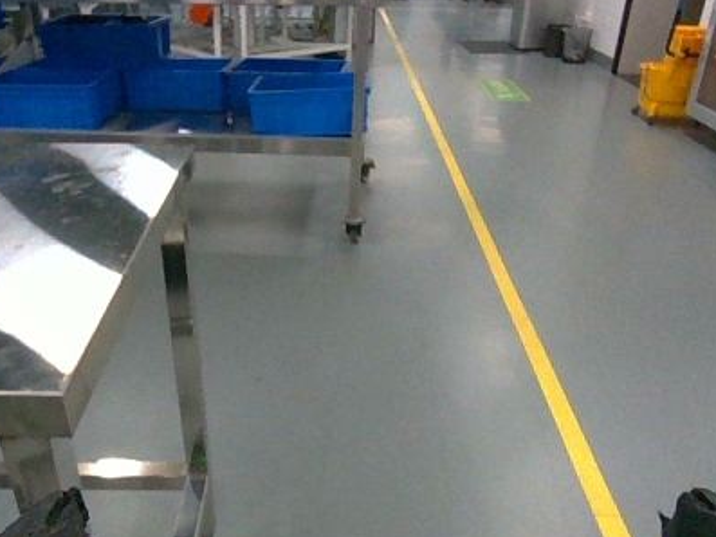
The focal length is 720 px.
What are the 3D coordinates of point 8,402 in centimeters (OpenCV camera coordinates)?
(-23.6, 9.0, 46.8)

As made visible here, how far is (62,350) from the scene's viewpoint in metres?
0.521

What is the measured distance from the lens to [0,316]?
56.6 centimetres

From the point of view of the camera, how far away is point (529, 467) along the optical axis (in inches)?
63.44

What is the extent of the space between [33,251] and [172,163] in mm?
301

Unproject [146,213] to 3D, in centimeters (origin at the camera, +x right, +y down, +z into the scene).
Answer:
(-22.9, -5.9, 78.4)

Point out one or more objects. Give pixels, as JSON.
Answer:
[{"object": "grey floor", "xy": [439, 442]}]

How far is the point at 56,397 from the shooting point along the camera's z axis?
468mm

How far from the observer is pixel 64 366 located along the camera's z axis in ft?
1.637

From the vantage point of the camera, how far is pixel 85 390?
509mm

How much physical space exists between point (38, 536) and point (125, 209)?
754 millimetres

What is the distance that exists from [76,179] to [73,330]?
398 mm

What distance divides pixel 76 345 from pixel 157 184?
385 millimetres

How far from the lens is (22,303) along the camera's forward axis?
1.927 feet

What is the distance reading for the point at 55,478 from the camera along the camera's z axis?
0.496 metres
